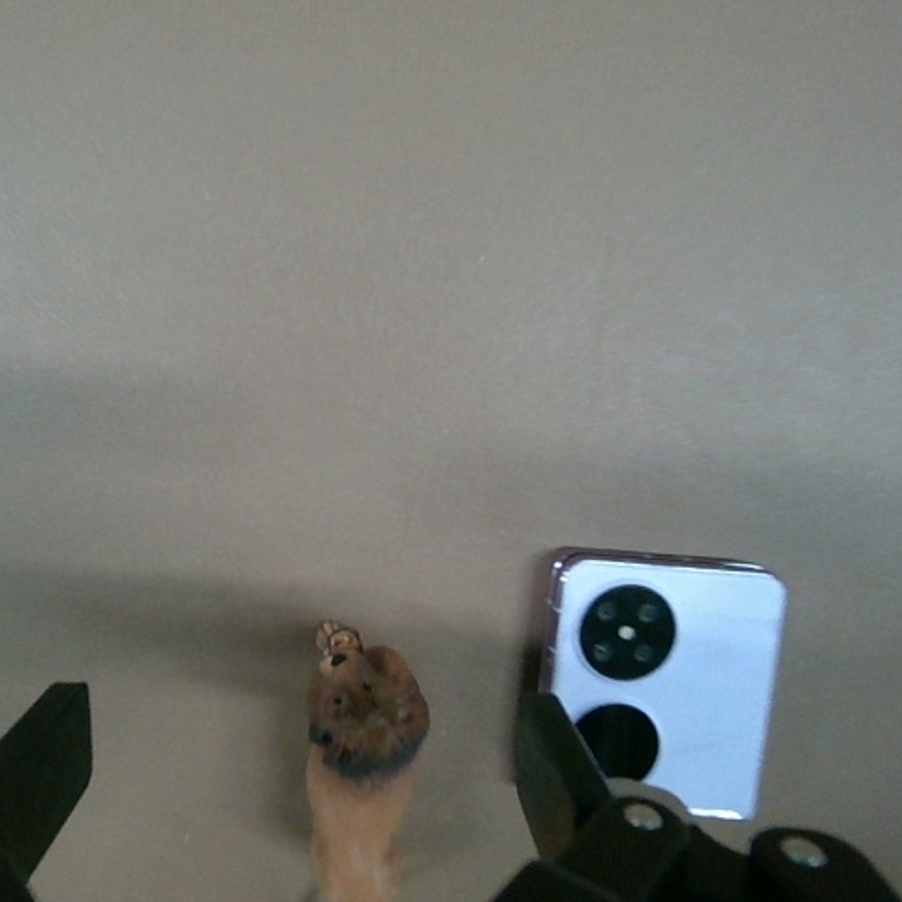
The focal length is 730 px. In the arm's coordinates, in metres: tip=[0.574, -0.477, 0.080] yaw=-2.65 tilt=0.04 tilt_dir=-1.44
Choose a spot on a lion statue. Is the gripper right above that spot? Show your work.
Lion statue: pixel (365, 743)
Spot straight below the gripper: (309, 702)
Offset right in the image ≈ 0.014 m
Offset up in the image ≈ -0.010 m
Image right, in the arm's axes = (cos(yaw), sin(yaw)) = (cos(-2.65), sin(-2.65)) = (-0.882, -0.472)
Image up, in the arm's axes = (-sin(yaw), cos(yaw)) = (0.472, -0.882)
Move = offset right × image right + offset up × image up = 0.014 × (-0.882, -0.472) + (-0.010) × (0.472, -0.882) = (-0.017, 0.002) m
Goal = tip + move = (0.574, -0.477) + (-0.017, 0.002) = (0.557, -0.475) m
Length of the move = √((-0.017)² + 0.002²) = 0.017 m
Lined up (within 0.02 m)? 0.017 < 0.02, so yes
